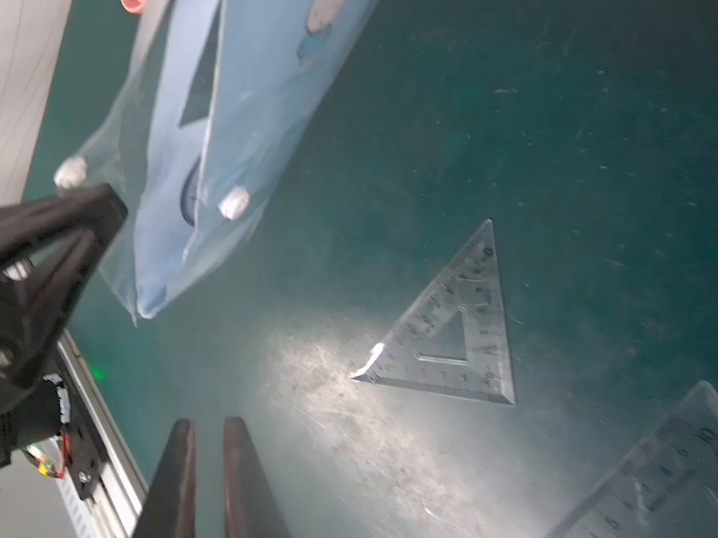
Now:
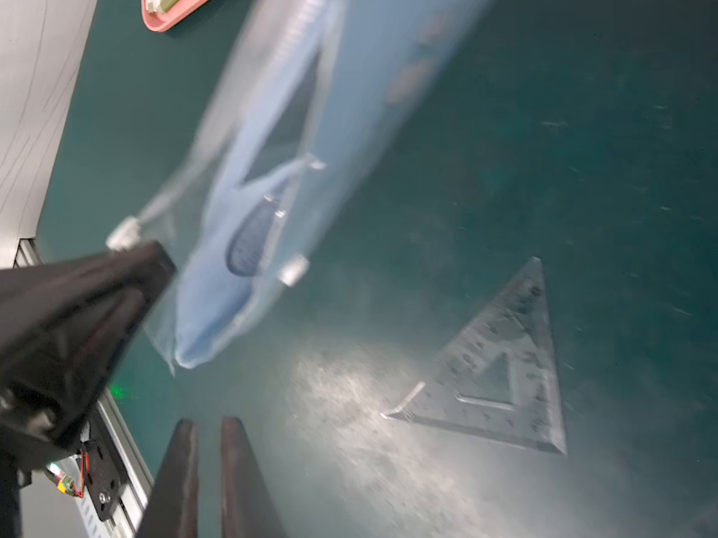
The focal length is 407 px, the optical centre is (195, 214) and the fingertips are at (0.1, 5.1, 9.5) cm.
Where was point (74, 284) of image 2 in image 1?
[24, 222]
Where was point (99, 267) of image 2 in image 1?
[49, 206]
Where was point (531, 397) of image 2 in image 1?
[483, 352]
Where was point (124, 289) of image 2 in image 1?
[77, 231]
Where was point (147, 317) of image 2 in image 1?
[101, 260]
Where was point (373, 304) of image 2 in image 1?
[339, 272]
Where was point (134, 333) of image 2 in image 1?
[90, 274]
